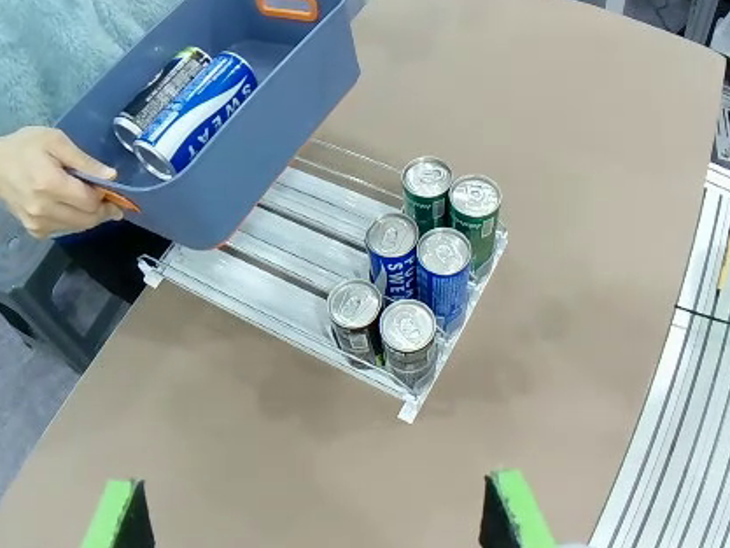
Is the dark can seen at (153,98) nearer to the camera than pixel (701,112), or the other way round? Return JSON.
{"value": "dark can seen at (153,98)"}

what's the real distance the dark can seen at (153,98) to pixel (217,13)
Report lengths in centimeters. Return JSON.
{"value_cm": 15.4}

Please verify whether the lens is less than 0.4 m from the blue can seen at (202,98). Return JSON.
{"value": false}

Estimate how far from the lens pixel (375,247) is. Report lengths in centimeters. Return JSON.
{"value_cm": 59.8}

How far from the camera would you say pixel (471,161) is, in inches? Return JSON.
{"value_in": 32.0}

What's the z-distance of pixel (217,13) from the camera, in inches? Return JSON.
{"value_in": 25.5}

